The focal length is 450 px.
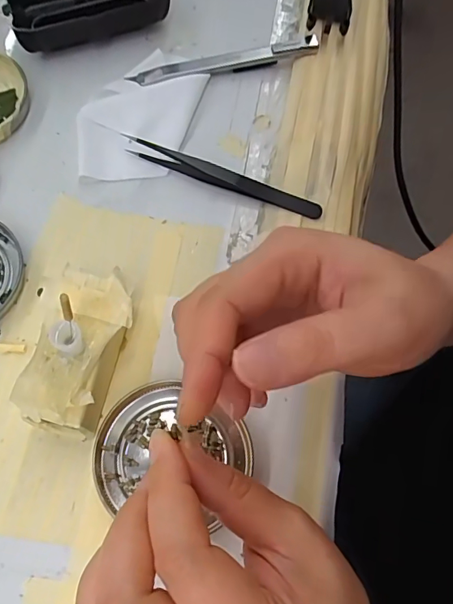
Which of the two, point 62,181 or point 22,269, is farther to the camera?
point 62,181

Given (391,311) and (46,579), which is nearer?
(391,311)

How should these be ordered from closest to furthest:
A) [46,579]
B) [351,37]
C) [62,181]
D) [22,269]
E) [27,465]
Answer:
[46,579]
[27,465]
[22,269]
[62,181]
[351,37]

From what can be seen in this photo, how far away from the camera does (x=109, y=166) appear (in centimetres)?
30.2

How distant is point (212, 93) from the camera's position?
332 mm

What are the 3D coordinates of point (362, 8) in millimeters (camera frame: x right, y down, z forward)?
(98, -212, 360)

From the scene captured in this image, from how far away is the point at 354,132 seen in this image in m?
0.319

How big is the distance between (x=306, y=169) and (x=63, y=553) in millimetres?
266

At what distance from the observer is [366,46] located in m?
0.352

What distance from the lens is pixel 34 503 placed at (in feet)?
0.714

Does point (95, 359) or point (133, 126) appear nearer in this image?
point (95, 359)

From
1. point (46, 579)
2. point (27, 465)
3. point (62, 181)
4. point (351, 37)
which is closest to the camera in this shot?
point (46, 579)

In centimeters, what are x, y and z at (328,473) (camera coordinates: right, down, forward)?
(5.4, 9.1, 23.5)

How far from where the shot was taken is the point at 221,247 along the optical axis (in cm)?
28.4

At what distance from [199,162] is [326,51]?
0.129 metres

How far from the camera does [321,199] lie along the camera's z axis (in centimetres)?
29.9

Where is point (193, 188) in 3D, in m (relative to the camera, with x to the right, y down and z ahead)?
(-0.022, -0.072, 0.300)

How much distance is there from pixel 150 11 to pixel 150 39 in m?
0.017

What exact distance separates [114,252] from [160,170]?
0.066 meters

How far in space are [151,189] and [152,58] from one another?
10.5 centimetres

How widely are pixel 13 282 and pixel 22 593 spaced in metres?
0.168

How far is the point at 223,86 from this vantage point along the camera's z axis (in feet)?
1.103

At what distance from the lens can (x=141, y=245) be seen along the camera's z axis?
0.282 metres
